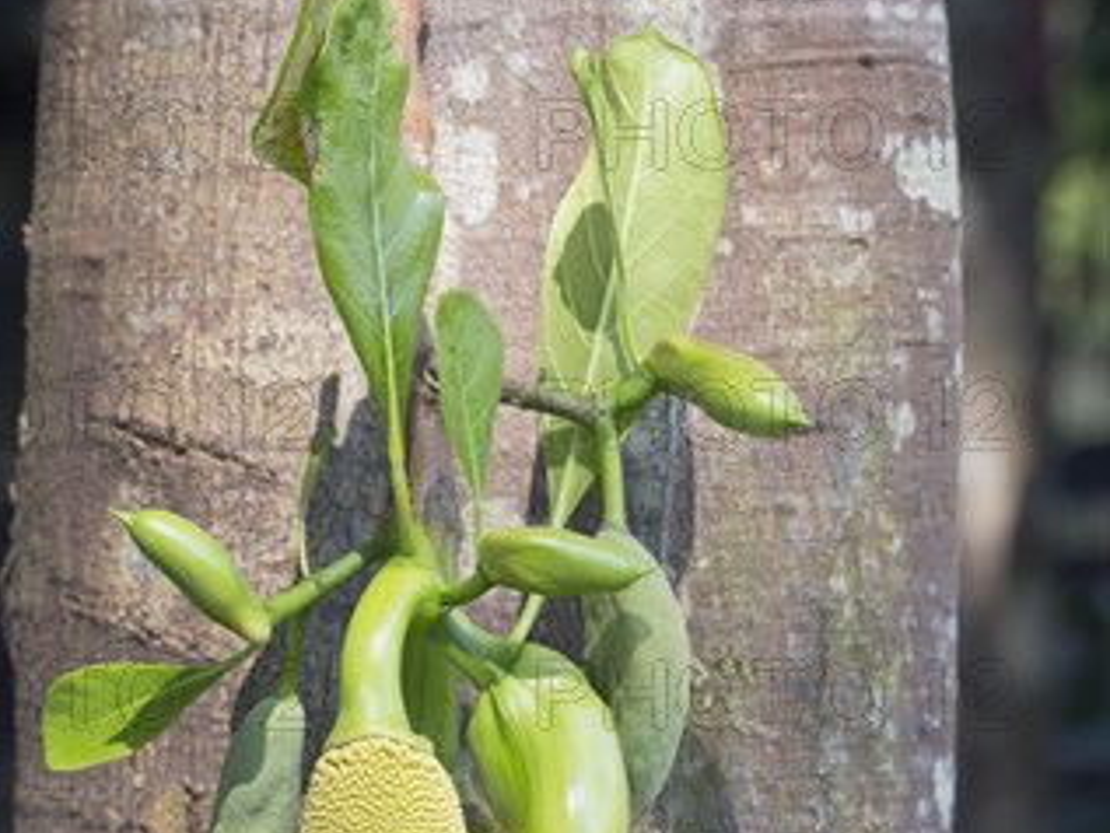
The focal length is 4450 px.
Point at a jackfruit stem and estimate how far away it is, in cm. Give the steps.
Location: (379, 656)
Edges: (358, 736), (404, 558)
Size in the image = √((404 - 358)² + (736 - 558)²) = 184 px
True size ≈ 4.7 cm
Depth = focal length × true size / size in the image = 4450 × 4.7 / 184 = 113.7 cm
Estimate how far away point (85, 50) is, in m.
1.259
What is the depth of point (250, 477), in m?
1.224
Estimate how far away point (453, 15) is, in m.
1.231
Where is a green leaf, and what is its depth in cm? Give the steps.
Location: (628, 232)
Edges: (562, 516), (670, 40)
Size in the image = √((670 - 562)² + (516 - 40)²) = 488 px
True size ≈ 13.0 cm
Depth = focal length × true size / size in the image = 4450 × 13.0 / 488 = 118.5 cm
